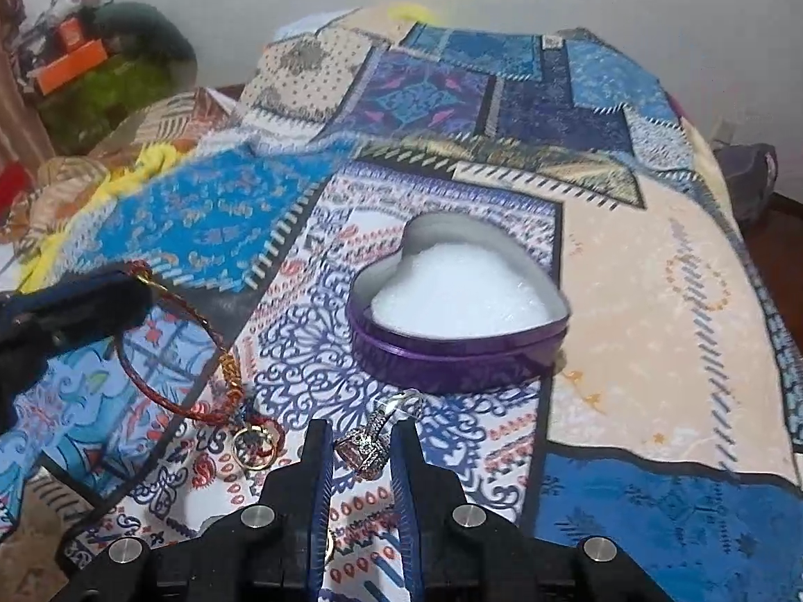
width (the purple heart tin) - 10 cm
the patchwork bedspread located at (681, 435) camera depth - 15 cm
